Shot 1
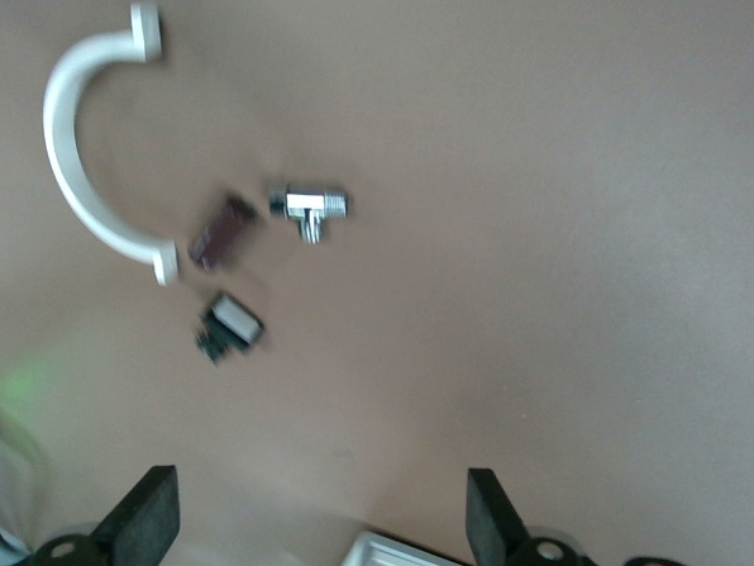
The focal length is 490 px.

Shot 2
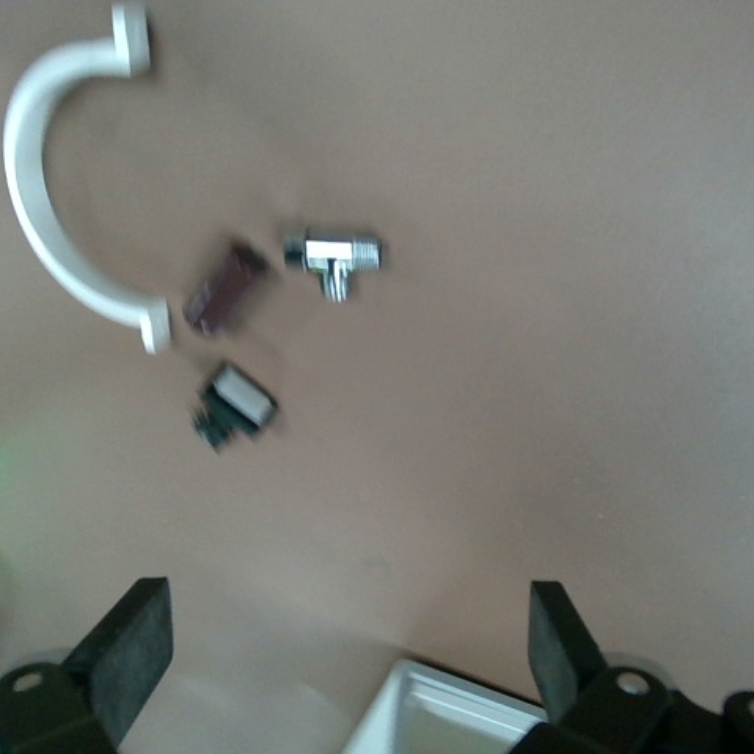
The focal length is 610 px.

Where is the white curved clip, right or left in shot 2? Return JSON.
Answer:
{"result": "left"}
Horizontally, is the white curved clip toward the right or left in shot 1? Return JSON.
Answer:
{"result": "left"}
